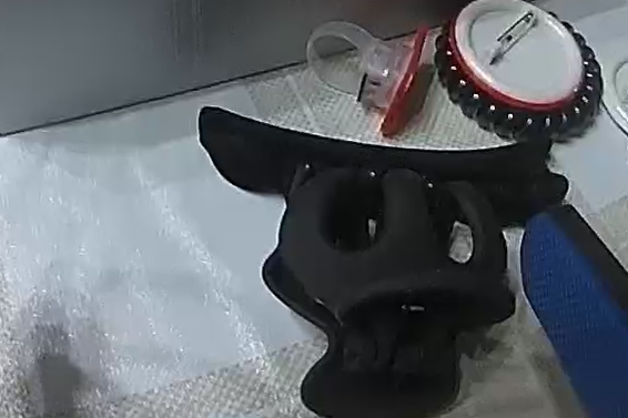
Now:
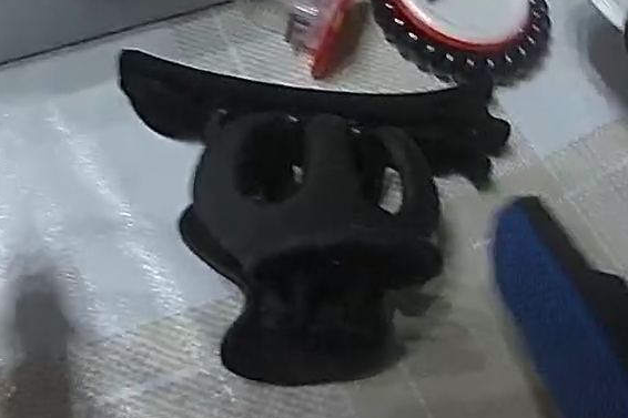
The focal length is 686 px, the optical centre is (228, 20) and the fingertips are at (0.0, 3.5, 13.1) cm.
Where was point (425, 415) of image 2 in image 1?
out of view
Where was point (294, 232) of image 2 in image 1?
[376, 279]
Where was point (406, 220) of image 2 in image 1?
[477, 268]
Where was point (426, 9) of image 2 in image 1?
[488, 70]
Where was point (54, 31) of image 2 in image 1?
[137, 87]
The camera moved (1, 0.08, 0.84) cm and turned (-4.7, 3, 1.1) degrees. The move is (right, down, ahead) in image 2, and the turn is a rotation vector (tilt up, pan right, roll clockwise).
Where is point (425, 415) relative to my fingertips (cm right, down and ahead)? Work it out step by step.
In image 1: out of view, so can't triangulate
Depth by eye ≈ 11.3 cm
Right of the camera ≈ 3.8 cm
Down from the camera ≈ 7.7 cm
From the fingertips = (right, down, depth) - fingertips = (3.8, 7.7, 11.3) - (0.0, 3.5, 13.1) = (3.8, 4.2, -1.8) cm
If I closed now, would that point be between the fingertips? no
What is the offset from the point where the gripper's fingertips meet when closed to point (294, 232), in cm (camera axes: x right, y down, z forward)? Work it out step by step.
In image 1: (376, 279)
Lens distortion: too large to triangulate
Depth by eye ≈ 10.8 cm
Right of the camera ≈ 1.1 cm
Down from the camera ≈ 3.5 cm
From the fingertips = (right, down, depth) - fingertips = (1.1, 3.5, 10.8) - (0.0, 3.5, 13.1) = (1.1, 0.0, -2.3) cm
If I closed now, would that point be between the fingertips? yes
